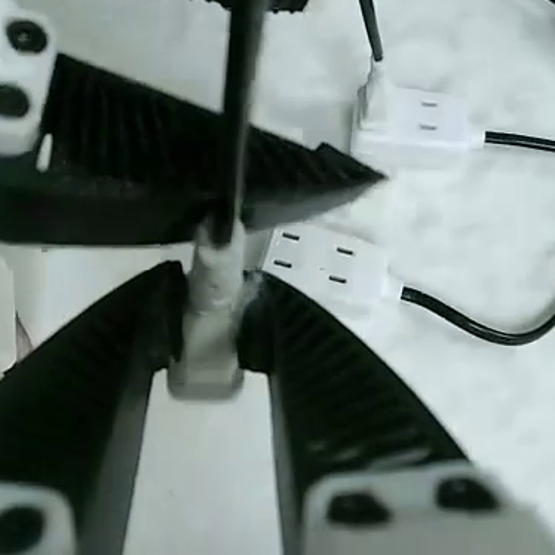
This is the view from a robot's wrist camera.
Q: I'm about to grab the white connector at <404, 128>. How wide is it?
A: roughly 5.1 centimetres
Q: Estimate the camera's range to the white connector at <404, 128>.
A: Depth: 29.5 centimetres.
